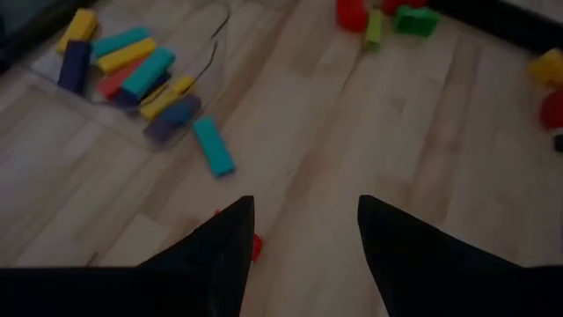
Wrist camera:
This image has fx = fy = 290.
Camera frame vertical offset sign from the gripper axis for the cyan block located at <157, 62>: up
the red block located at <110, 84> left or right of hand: left
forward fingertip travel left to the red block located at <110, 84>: 26 centimetres
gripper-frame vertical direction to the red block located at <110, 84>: up
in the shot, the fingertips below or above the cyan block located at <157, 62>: below
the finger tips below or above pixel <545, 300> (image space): above
